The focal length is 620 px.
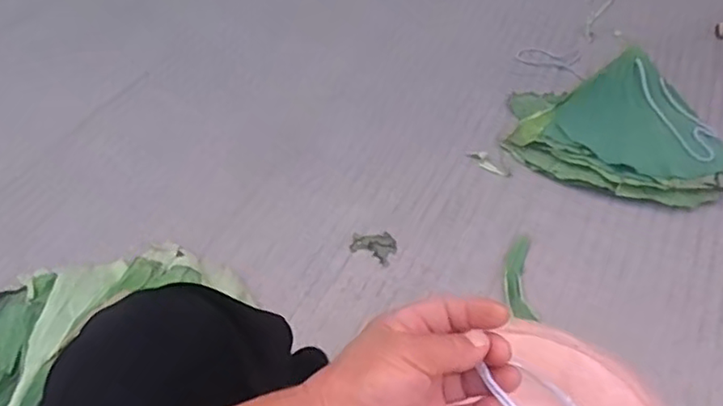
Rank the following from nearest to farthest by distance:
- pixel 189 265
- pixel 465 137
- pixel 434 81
pixel 189 265
pixel 465 137
pixel 434 81

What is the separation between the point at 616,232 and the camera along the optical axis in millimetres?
1046

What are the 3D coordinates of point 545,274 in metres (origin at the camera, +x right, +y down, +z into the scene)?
(0.293, 0.114, 0.986)

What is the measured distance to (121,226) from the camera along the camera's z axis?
4.148ft

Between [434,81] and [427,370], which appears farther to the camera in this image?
[434,81]

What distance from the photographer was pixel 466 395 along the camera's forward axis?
372 millimetres

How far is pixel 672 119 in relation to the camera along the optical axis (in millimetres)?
1188

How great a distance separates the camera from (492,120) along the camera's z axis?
1.247 meters

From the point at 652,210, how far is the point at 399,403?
2.974 ft

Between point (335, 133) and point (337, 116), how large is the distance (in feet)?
0.197

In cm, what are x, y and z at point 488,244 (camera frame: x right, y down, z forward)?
(20.9, 6.8, 101.9)

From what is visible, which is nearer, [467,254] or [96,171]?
[467,254]

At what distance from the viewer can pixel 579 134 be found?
45.83 inches

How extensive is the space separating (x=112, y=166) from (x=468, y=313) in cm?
105.6

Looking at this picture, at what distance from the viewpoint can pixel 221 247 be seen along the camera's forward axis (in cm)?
103.9

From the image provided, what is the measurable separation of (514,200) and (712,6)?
0.854m

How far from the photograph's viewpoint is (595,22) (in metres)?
1.514

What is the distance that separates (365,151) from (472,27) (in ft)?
1.687

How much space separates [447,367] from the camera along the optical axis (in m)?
0.332

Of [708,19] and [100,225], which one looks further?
[708,19]

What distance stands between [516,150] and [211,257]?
0.596 m

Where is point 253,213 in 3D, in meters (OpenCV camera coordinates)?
(-0.190, 0.018, 1.089)

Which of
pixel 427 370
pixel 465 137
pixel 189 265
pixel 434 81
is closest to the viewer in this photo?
pixel 427 370
